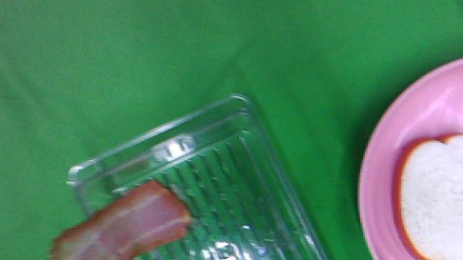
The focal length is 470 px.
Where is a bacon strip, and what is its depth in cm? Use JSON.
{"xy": [93, 253], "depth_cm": 29.7}
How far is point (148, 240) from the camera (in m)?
0.362
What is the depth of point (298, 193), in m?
0.370
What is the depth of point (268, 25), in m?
0.369
